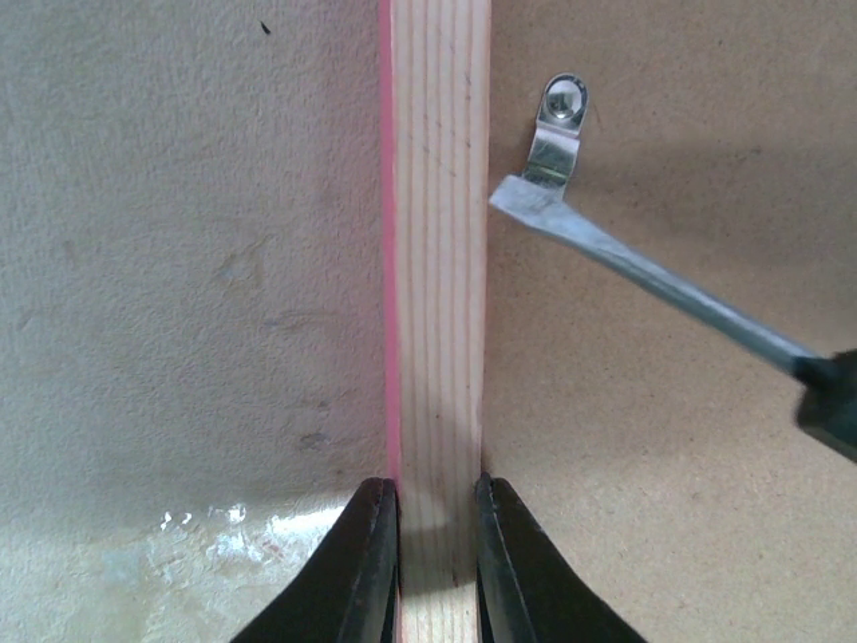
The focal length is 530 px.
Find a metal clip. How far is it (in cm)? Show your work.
Pixel: (552, 157)
Edge pixels: (544, 187), (572, 76)
Size in pixels = √((572 − 544)² + (187 − 76)²) = 114 px
Physical size ≈ 1.8 cm
Depth = focal length × physical size / size in pixels = 530 × 1.8 / 114 = 8.4 cm
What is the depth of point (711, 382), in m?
0.101
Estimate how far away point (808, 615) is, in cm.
11.6
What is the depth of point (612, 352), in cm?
9.7
